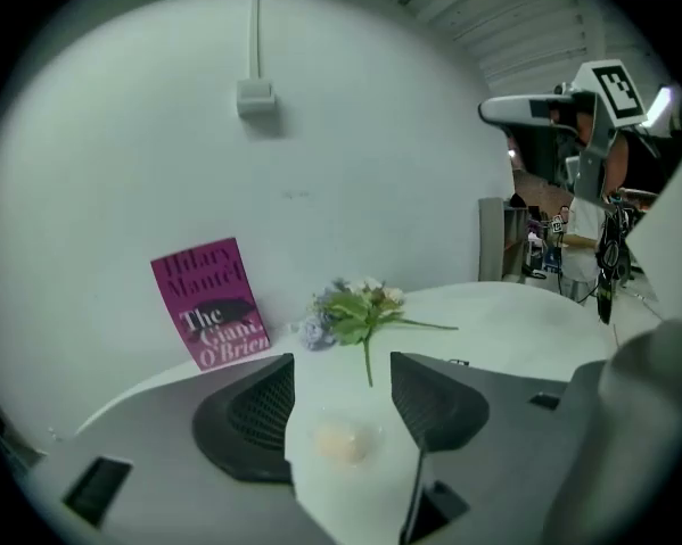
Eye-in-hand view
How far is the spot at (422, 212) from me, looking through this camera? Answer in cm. About 55.1cm from the camera.
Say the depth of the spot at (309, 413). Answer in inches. Somewhere near 7.3in.
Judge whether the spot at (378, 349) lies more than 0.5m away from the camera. no
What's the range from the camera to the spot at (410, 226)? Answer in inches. That's 21.1in.
